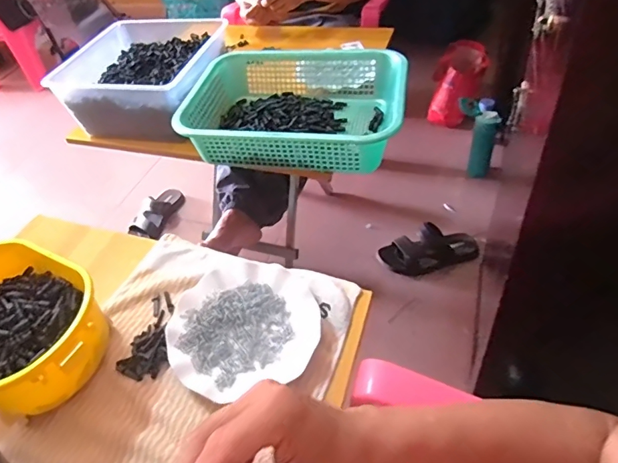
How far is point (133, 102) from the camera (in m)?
0.947
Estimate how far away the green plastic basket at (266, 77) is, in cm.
87.1
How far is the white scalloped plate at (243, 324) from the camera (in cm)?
57.4
